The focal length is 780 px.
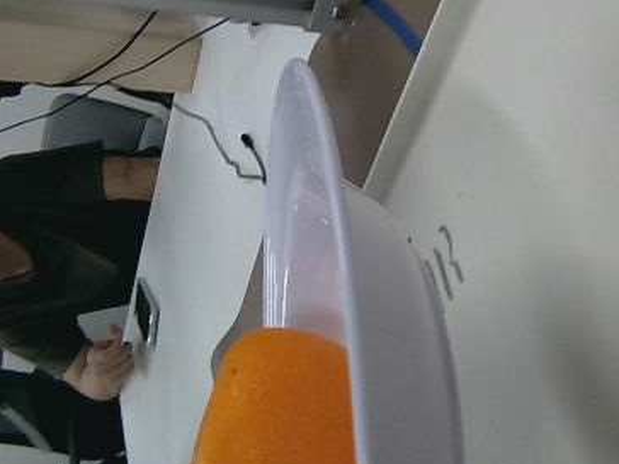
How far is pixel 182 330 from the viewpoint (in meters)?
1.172

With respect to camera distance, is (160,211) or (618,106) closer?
(618,106)

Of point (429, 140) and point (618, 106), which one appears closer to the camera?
point (618, 106)

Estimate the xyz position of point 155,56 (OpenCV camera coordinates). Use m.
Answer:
(-0.218, -0.248, 1.091)

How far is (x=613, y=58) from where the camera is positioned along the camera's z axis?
27.1 cm

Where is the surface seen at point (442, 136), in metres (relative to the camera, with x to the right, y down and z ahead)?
(0.063, -0.045, 0.369)

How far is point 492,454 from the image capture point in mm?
334

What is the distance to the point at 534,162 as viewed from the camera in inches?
12.15

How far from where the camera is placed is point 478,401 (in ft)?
1.126

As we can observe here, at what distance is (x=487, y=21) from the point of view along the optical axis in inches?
13.21

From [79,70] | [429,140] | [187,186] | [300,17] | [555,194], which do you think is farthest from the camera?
[187,186]

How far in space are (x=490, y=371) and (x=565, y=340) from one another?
0.161 ft

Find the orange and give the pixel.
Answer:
[272,441]

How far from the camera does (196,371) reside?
109.5cm

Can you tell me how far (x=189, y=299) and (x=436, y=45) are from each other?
829 mm

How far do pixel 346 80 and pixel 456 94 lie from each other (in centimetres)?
12.0

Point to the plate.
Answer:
(400, 330)

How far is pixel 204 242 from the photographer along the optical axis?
106.8 cm

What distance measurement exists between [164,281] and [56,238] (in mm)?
361
